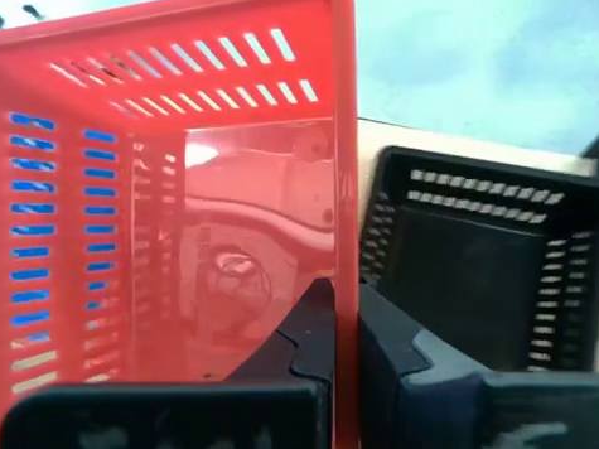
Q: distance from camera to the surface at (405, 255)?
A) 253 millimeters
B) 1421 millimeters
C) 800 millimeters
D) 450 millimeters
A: A
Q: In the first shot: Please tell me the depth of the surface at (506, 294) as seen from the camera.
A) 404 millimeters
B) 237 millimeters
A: B
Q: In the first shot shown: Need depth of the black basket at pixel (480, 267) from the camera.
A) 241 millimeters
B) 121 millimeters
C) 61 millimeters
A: A
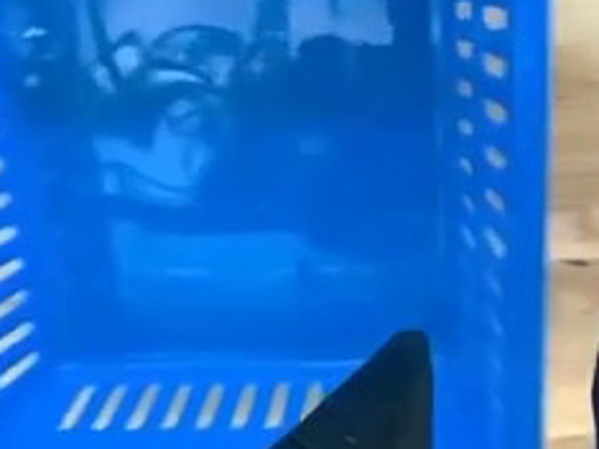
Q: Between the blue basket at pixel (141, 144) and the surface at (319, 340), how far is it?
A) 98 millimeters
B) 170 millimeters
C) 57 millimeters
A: C
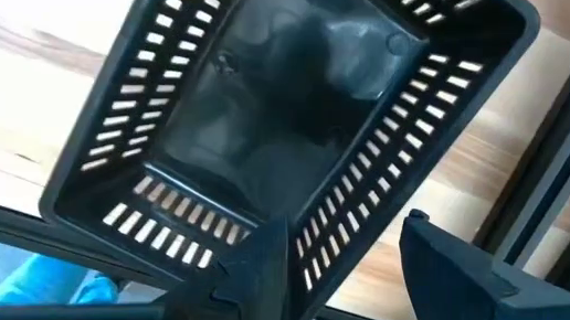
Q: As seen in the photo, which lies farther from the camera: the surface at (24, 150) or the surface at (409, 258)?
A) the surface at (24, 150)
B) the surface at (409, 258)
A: A
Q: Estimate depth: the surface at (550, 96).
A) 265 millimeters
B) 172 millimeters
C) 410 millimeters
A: B
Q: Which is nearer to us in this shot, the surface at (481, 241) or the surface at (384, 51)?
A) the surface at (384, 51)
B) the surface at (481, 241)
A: A
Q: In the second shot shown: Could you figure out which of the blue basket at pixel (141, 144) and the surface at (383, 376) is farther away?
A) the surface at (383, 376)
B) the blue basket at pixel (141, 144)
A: B
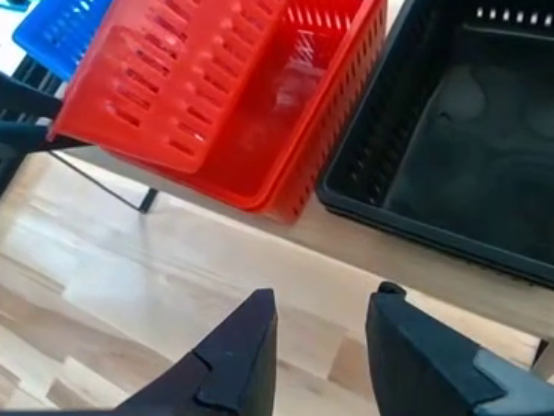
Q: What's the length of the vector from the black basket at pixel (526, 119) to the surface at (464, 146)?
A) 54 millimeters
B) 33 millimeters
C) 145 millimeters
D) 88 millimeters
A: B
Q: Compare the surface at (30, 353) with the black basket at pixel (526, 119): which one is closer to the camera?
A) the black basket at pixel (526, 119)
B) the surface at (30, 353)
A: A
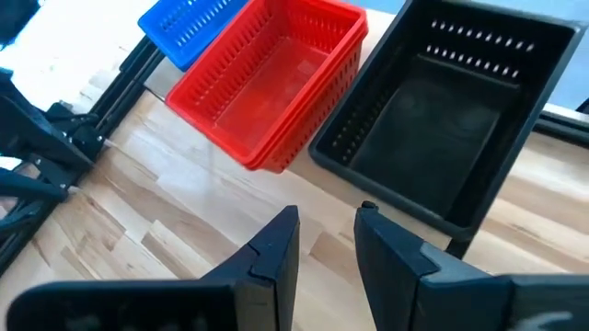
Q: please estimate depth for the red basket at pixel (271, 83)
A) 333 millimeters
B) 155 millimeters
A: A
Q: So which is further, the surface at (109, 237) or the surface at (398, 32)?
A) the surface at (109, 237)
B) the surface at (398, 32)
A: A
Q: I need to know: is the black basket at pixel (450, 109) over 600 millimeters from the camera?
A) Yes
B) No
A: B
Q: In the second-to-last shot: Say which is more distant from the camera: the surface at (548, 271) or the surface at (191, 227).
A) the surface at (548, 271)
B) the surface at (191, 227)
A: B
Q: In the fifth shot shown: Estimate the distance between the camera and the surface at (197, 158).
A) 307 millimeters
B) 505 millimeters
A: B
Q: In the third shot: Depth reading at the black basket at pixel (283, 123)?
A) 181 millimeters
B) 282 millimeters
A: A
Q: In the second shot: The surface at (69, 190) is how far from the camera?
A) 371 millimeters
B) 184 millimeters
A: B
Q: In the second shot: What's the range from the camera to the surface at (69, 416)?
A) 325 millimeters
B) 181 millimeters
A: B
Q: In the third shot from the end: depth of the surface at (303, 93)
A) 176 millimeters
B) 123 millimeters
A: A
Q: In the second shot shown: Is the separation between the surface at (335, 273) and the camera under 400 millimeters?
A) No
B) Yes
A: B
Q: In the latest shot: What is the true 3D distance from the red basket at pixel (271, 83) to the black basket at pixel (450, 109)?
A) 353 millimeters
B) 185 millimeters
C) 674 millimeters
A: B
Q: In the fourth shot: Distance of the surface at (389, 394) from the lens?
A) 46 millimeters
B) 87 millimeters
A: B
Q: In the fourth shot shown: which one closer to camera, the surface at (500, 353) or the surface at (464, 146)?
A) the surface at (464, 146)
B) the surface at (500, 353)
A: A
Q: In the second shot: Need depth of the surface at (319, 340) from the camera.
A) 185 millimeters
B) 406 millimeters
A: A
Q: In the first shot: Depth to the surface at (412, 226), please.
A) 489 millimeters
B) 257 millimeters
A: B
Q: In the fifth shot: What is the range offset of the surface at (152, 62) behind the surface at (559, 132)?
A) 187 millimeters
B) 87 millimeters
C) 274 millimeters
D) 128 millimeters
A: C
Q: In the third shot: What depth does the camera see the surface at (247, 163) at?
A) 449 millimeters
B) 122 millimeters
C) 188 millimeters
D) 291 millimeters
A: C
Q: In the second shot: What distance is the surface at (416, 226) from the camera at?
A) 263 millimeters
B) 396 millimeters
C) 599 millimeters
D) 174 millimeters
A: D
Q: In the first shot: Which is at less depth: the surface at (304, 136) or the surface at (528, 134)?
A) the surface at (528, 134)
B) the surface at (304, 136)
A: B
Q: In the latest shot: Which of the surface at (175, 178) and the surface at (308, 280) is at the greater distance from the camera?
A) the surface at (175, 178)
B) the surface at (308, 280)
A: A
